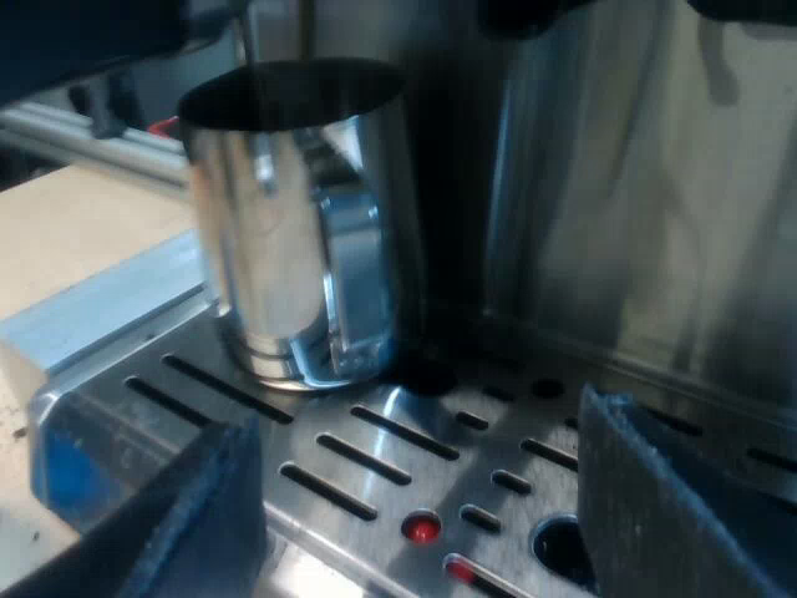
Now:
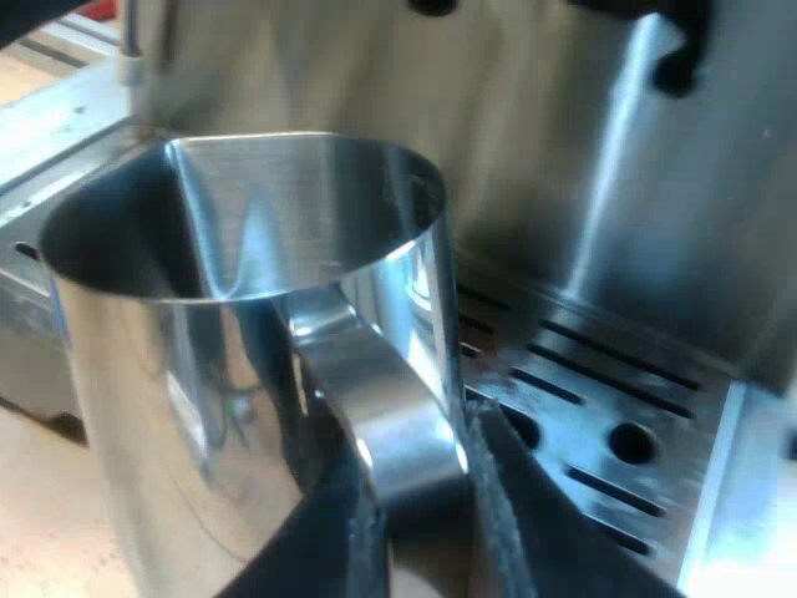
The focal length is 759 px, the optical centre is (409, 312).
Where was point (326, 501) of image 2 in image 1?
on the gripper
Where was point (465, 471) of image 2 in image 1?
moved
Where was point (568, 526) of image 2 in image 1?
on the gripper
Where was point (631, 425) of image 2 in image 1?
out of view
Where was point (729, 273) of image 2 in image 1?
out of view
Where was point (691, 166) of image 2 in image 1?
out of view
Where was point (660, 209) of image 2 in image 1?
out of view
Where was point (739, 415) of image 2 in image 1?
out of view
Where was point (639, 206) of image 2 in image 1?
out of view
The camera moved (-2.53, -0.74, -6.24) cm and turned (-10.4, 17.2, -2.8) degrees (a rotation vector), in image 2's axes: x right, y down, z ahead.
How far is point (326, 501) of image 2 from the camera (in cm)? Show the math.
In image 1: it moves with the camera, so can't triangulate
Estimated depth ≈ 8.4 cm
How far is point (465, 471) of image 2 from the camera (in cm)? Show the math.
In image 1: it moved, so can't triangulate
Estimated depth ≈ 9.6 cm
